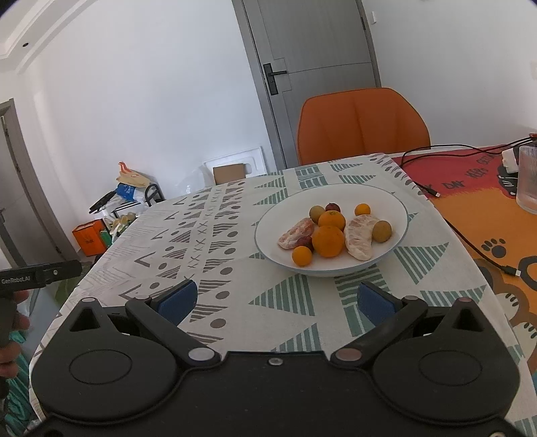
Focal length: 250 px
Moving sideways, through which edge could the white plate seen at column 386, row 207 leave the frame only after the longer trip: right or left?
Left
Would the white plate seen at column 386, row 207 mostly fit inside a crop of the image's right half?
Yes
